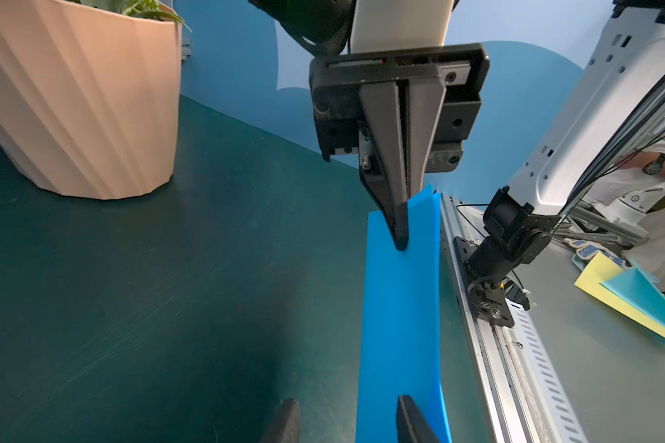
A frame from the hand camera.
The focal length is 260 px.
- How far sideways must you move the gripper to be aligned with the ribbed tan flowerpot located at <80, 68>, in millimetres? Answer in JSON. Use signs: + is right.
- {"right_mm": -223}
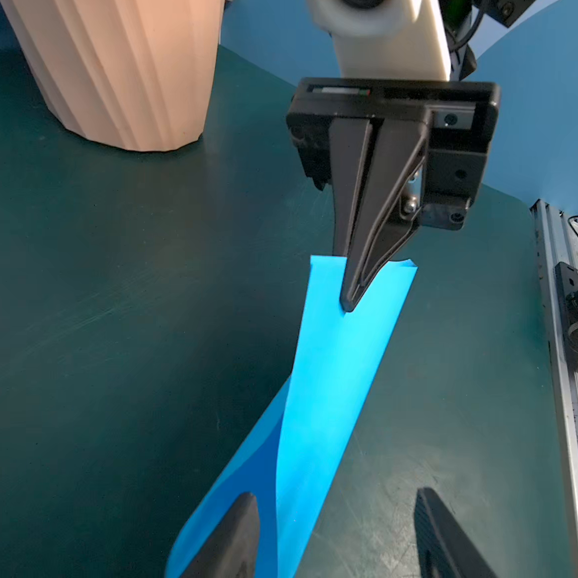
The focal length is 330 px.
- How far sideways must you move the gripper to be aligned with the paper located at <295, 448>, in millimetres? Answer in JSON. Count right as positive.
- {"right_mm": -16}
